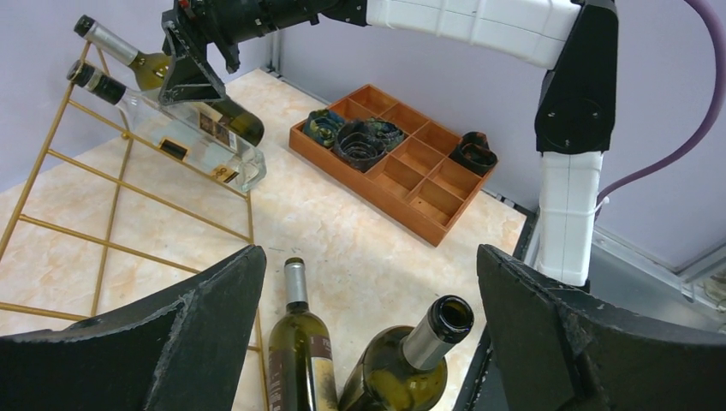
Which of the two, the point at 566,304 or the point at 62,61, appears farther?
the point at 62,61

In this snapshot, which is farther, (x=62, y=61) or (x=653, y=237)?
(x=653, y=237)

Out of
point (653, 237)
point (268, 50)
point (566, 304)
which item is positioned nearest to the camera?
point (566, 304)

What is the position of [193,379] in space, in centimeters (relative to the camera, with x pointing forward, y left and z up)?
(9.0, 4.3, -4.3)

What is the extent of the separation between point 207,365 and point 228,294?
0.021 meters

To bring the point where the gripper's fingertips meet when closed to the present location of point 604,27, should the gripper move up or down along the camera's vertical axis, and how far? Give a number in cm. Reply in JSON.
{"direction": "up", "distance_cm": 15.2}

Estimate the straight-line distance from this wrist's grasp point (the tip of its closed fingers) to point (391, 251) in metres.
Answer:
0.478

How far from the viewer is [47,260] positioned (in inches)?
19.25

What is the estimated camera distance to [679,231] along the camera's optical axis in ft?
2.274

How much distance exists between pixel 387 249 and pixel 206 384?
530 mm

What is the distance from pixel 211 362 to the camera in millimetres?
100

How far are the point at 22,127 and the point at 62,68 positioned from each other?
10.3 cm

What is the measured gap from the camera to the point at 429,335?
24.1 centimetres

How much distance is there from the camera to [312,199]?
659 mm

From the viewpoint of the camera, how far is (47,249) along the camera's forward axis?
49.8cm

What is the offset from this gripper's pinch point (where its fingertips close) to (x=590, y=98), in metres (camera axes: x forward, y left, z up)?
(0.154, -0.183, 0.108)

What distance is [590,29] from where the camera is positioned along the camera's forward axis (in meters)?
0.276

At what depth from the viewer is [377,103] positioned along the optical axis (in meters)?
0.853

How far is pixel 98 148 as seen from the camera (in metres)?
0.631

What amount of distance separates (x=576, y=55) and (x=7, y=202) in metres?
0.738

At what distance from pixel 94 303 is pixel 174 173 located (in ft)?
0.808

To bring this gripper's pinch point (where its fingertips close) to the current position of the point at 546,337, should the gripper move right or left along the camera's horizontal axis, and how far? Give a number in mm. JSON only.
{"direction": "right", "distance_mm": 44}

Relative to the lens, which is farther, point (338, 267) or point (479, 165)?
point (479, 165)

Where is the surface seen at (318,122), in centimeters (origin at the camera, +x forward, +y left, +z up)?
(71.7, 9.9, 16.0)

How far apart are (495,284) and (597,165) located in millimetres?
290

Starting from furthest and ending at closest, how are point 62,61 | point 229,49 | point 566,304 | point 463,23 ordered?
point 62,61
point 229,49
point 463,23
point 566,304

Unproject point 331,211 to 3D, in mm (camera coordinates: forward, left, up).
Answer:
(651, 65, -10)
